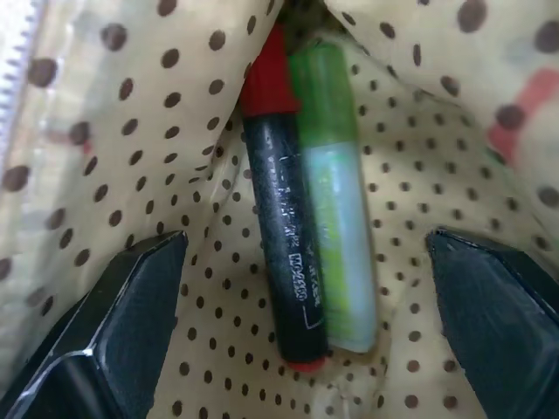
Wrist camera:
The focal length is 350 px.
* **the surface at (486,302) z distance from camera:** 7.2 centimetres
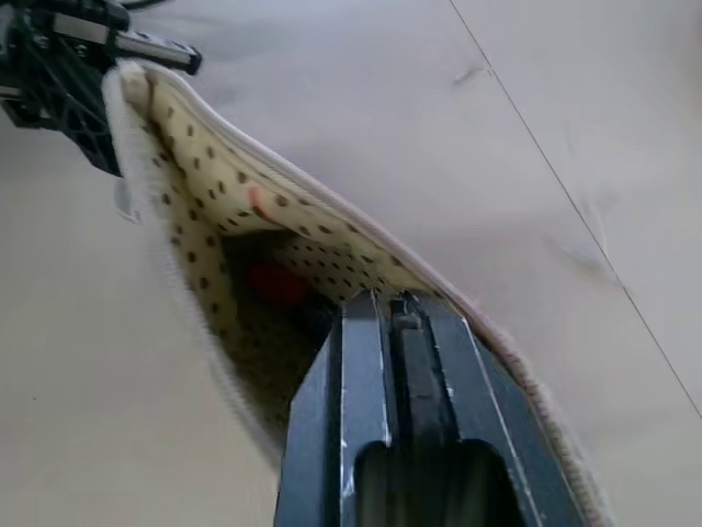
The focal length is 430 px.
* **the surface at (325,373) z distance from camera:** 6.7 centimetres
